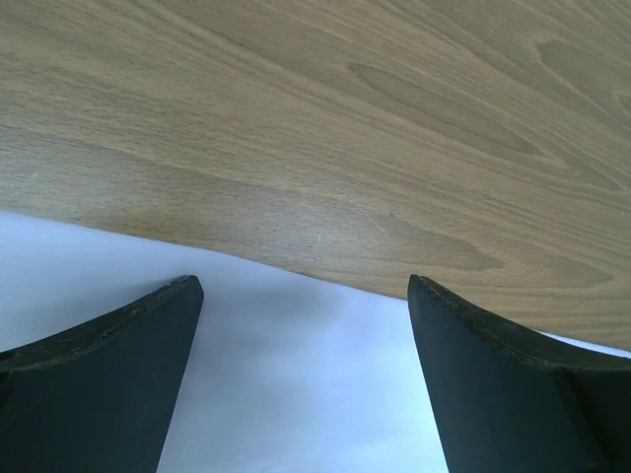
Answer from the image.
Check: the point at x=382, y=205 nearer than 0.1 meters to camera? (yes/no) No
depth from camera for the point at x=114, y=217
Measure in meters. I'd say 0.140 meters.
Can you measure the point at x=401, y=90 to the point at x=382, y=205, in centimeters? That's roughly 6.3 centimeters.
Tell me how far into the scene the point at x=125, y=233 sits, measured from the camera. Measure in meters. Approximately 0.142 meters.
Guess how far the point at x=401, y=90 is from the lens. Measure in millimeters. It's about 203 millimeters away.
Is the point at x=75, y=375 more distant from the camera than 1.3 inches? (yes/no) Yes
